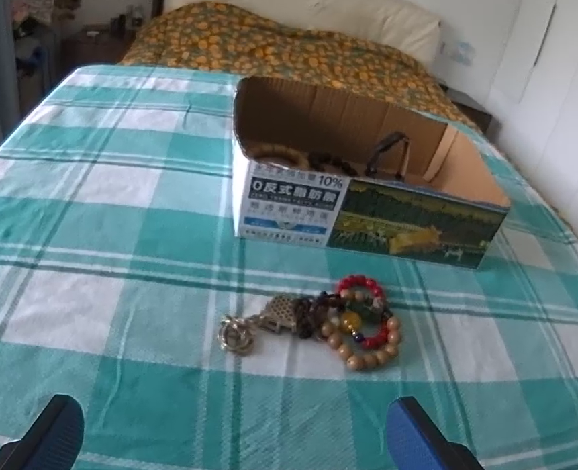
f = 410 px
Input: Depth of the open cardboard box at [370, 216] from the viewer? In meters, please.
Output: 0.344 m
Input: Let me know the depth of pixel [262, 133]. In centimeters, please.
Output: 48.0 cm
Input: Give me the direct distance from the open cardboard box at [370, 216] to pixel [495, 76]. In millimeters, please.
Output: 2698 mm
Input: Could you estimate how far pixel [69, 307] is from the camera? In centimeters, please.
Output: 24.6 cm
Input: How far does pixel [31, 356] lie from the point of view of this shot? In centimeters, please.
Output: 20.9 cm
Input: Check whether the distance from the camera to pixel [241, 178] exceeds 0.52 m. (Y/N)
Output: N
